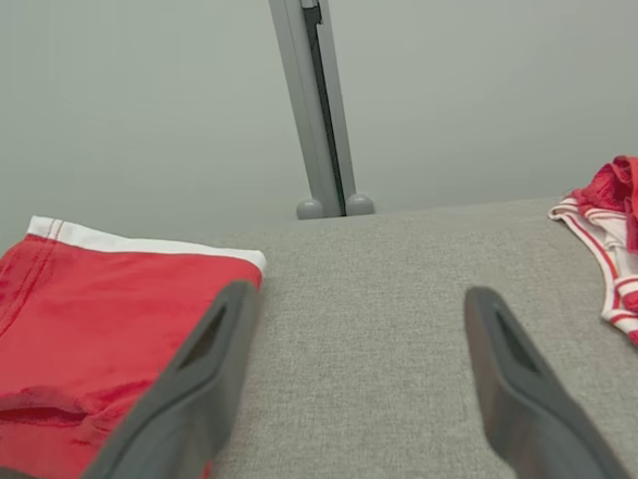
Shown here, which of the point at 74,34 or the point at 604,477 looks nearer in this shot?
the point at 604,477

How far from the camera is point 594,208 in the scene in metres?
0.36

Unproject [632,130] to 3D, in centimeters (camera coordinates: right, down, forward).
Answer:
(38.8, -13.6, 63.2)

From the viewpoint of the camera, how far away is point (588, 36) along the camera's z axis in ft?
1.93

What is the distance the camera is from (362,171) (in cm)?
72.1

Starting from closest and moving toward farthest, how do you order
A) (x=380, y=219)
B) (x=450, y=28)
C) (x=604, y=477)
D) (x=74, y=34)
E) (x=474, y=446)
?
(x=604, y=477), (x=474, y=446), (x=380, y=219), (x=450, y=28), (x=74, y=34)

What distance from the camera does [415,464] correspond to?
0.22 m

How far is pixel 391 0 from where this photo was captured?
60.6cm

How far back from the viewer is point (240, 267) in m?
0.32

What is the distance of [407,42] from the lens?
627mm

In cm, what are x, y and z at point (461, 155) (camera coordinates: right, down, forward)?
(18.7, -11.0, 68.7)

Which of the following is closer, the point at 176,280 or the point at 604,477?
the point at 604,477

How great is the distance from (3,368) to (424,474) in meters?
0.20

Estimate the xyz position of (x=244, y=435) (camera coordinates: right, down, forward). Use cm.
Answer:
(-3.5, 9.3, 25.0)

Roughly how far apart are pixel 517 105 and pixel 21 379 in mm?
594

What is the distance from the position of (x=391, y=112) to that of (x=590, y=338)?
463 mm

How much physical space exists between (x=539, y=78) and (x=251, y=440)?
1.822 feet

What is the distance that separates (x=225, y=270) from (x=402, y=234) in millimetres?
148

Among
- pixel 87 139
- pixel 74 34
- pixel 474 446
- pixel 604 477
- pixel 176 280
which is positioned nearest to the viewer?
pixel 604 477

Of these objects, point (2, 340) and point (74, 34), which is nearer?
point (2, 340)

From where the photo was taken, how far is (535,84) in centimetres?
62.6

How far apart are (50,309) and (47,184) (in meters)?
0.58

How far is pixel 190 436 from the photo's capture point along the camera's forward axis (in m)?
0.07
